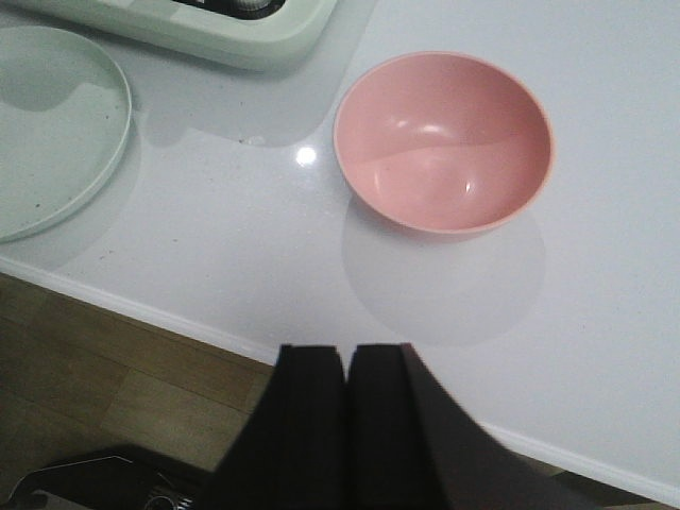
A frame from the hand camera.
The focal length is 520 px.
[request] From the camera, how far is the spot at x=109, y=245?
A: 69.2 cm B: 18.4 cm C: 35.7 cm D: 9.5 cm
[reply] C: 35.7 cm
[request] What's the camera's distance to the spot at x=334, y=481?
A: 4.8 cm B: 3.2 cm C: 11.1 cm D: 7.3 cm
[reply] D: 7.3 cm
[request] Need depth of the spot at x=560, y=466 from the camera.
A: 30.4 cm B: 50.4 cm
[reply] A: 30.4 cm
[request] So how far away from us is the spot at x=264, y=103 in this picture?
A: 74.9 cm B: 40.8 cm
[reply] B: 40.8 cm
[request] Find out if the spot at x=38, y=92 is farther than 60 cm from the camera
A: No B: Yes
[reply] A: No
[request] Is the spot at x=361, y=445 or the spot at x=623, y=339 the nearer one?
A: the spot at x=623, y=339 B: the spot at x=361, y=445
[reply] B: the spot at x=361, y=445
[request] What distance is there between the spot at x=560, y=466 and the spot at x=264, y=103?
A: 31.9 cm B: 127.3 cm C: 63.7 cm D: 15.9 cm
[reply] A: 31.9 cm
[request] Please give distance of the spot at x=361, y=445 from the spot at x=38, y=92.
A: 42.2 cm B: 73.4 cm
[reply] A: 42.2 cm
